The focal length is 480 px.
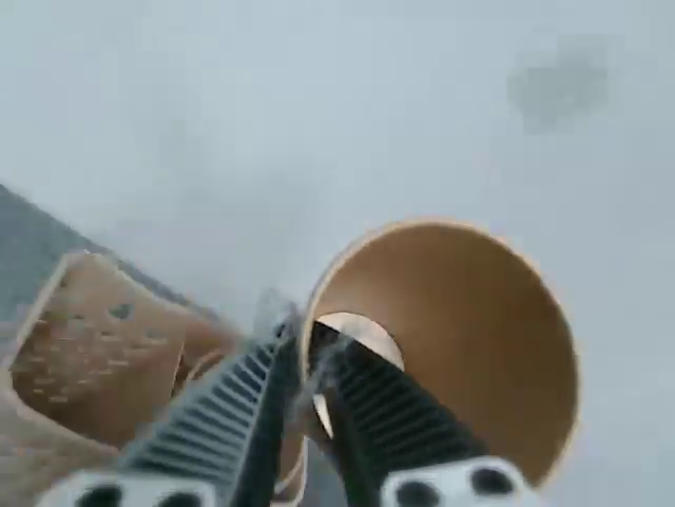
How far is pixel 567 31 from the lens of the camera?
29.9cm

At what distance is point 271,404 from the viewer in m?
0.101

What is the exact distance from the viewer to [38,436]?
0.589 feet

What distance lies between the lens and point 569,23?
29.6cm

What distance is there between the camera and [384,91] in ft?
1.054

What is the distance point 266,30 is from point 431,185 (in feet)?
0.537

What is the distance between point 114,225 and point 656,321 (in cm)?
50.2

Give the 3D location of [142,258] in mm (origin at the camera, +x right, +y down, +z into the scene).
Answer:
(-162, 2, 400)

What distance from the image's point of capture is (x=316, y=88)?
31.6cm

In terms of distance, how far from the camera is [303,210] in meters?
0.379

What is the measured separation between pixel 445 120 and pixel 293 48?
0.116 metres

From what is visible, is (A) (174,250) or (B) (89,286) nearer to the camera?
(B) (89,286)

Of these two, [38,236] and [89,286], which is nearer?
[89,286]

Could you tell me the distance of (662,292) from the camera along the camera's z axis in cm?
43.9

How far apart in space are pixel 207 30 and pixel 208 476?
0.914 ft

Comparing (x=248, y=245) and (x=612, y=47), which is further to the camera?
(x=248, y=245)

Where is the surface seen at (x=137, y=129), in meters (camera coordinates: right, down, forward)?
(-0.136, -0.086, 0.326)
